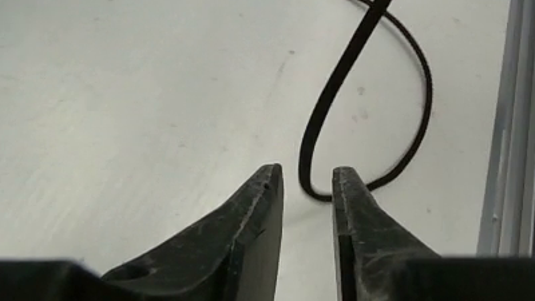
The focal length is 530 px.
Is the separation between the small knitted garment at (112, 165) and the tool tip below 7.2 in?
I don't see the small knitted garment anywhere in the frame.
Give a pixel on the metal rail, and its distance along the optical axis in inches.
(516, 101), 15.9 in
